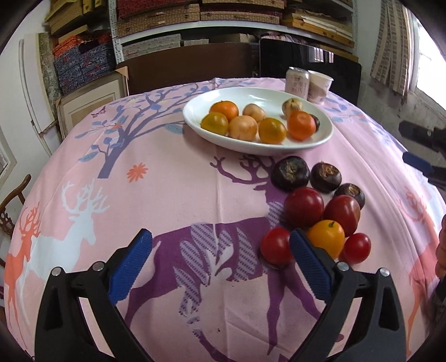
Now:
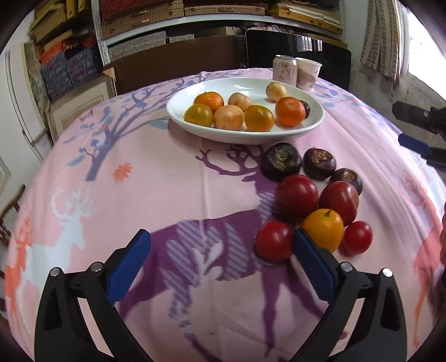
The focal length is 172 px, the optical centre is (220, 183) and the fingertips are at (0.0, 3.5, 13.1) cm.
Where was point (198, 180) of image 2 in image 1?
[212, 185]
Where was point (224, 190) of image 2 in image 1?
[237, 197]
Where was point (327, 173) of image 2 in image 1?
[333, 187]
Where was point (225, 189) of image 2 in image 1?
[238, 196]
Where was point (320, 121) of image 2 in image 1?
[329, 136]
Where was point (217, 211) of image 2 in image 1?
[229, 216]
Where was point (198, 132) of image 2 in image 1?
[213, 139]
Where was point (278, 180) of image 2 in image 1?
[287, 191]
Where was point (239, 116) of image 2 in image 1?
[254, 127]
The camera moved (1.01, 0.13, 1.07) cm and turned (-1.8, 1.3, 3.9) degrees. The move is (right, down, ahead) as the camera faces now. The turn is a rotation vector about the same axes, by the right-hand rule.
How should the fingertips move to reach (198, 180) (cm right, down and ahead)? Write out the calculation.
Match in image 1: (212, 185)
Lens distortion: small
With the camera's turn undone = (212, 185) rotated by (1.8, -1.3, -3.9) degrees = (208, 180)
Shift in x = 208 − 198 = 10 px
Pixels from centre = 208 − 220 = -12 px
Depth = (focal length × move right − pixels from centre × move ahead) / shift = (172 × 1.01 − (-12) × 1.07) / 10 = (173.72 − (-12.84)) / 10 = 186.56 / 10 = 18.7 cm
Right of the camera = (x − centre x) × depth / focal length = (198 − 220) × 18.7 / 172 = -2.4 cm
Down from the camera = (y − centre y) × depth / focal length = (180 − 183) × 18.7 / 172 = -0.3 cm
From the fingertips = (right, down, depth) − fingertips = (-2.4, -0.3, 18.7) − (0.0, 3.5, 13.1) = (-2.4, -3.8, 5.6) cm
Would closing now pinch that exact spot? no
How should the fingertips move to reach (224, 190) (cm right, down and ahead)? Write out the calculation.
Match in image 1: (237, 197)
Lens distortion: small
With the camera's turn undone = (237, 197) rotated by (1.8, -1.3, -3.9) degrees = (234, 191)
Shift in x = 234 − 224 = 10 px
Pixels from centre = 234 − 220 = 14 px
Depth = (focal length × move right − pixels from centre × move ahead) / shift = (172 × 1.01 − 14 × 1.07) / 10 = (173.72 − 14.98) / 10 = 158.74 / 10 = 15.9 cm
Right of the camera = (x − centre x) × depth / focal length = (224 − 220) × 15.9 / 172 = 0.4 cm
Down from the camera = (y − centre y) × depth / focal length = (190 − 183) × 15.9 / 172 = 0.6 cm
From the fingertips = (right, down, depth) − fingertips = (0.4, 0.6, 15.9) − (0.0, 3.5, 13.1) = (0.4, -2.9, 2.8) cm
Would closing now pinch that exact spot? no
